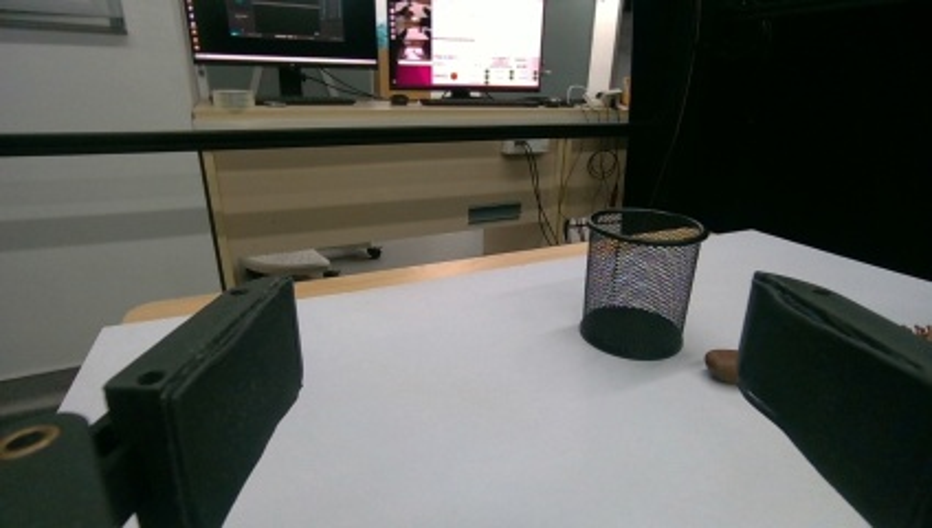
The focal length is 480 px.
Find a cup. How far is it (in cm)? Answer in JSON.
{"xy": [645, 240], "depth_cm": 33.3}
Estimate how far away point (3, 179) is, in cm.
109.9
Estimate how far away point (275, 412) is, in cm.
8.2
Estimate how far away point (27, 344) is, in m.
1.227
